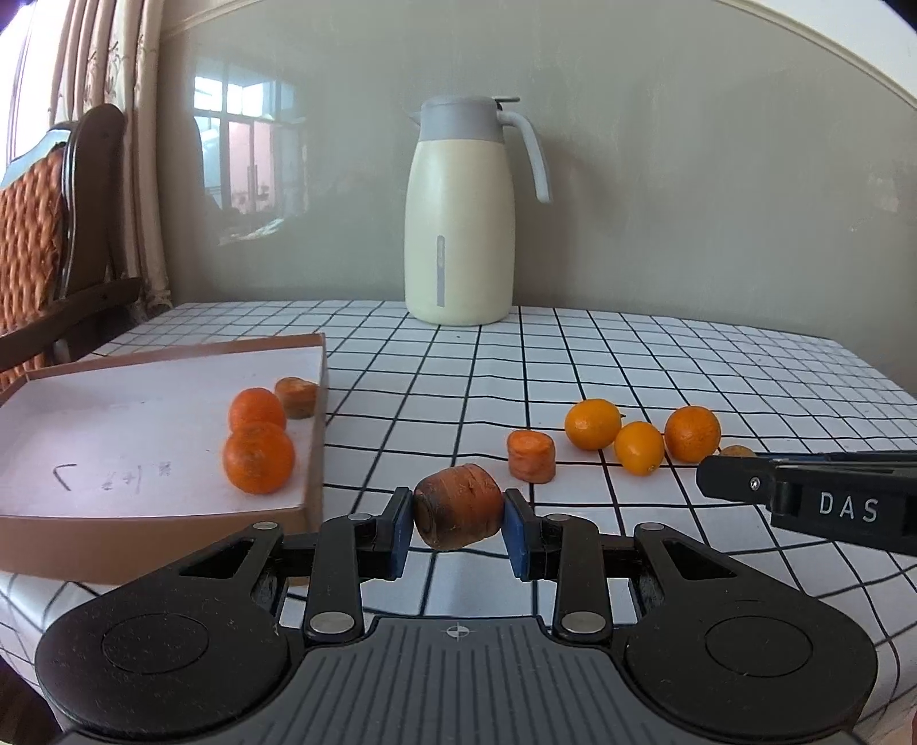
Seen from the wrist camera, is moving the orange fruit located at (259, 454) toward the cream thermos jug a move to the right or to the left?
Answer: right
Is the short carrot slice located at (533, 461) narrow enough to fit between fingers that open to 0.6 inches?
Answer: No
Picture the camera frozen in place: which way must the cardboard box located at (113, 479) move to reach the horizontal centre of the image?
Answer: right
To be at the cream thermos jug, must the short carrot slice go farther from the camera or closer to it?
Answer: farther
